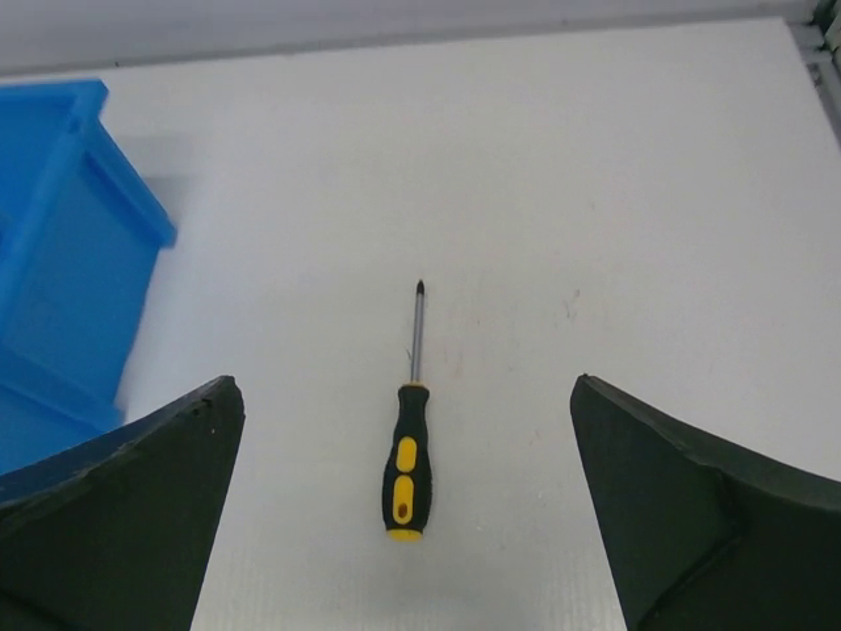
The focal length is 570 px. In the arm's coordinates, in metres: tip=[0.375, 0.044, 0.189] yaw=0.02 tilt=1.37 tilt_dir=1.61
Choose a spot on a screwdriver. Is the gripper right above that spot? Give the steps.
Screwdriver: pixel (406, 480)
Spot straight below the gripper: (446, 507)
Error right in the image ≈ -0.018 m
Error up in the image ≈ 0.009 m
Image right, in the arm's axes = (cos(yaw), sin(yaw)) = (cos(0.02), sin(0.02)) = (1.000, 0.020)
Image up, in the arm's axes = (-sin(yaw), cos(yaw)) = (-0.020, 1.000)
Move = error right × image right + error up × image up = -0.018 × (1.000, 0.020) + 0.009 × (-0.020, 1.000) = (-0.018, 0.009) m
Target = tip + move = (0.375, 0.044) + (-0.018, 0.009) = (0.357, 0.053) m
Distance to move = √((-0.018)² + 0.009²) = 0.02012 m
Lined up (within 0.02 m)? 0.02012 ≥ 0.02, so no
